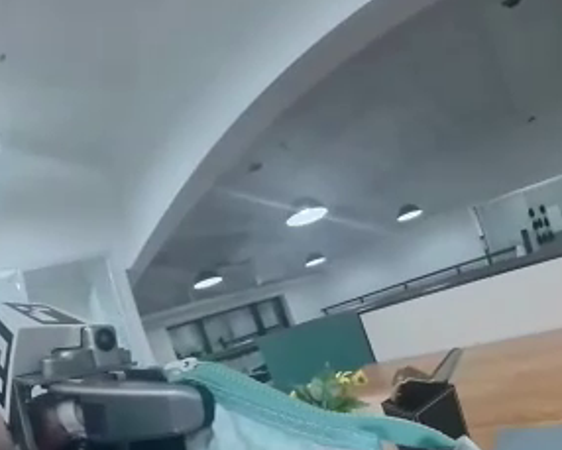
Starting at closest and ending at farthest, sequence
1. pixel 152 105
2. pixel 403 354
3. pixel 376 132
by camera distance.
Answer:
pixel 403 354 < pixel 152 105 < pixel 376 132

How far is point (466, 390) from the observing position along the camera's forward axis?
479 millimetres

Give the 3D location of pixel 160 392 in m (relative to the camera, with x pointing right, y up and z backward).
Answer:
(-0.067, -0.079, -0.140)

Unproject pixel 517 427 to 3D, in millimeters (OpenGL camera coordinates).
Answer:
(349, -297, -278)

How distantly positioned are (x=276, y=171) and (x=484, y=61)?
2943mm

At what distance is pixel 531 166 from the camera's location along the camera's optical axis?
13.346 ft

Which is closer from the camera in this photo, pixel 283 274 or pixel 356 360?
pixel 356 360

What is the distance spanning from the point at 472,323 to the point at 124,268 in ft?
11.106

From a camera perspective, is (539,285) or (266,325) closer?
(539,285)

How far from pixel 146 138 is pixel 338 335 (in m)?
2.442

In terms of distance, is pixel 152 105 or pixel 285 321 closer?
pixel 152 105

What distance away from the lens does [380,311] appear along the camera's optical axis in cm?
100.5

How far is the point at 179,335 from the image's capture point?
526.1 cm

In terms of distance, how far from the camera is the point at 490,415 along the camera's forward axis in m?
0.346

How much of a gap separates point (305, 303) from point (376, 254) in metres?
1.706

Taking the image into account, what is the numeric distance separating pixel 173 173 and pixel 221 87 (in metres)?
0.751

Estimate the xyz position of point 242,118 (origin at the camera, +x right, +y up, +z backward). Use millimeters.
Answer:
(-220, 579, -1731)

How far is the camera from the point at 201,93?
80.73 inches

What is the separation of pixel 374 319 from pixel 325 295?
4.814 meters

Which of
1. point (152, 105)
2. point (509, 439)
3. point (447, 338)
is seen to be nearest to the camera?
point (509, 439)

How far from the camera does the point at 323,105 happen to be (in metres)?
3.454

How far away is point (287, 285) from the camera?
19.025 ft

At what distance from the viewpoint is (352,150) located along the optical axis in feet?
13.832
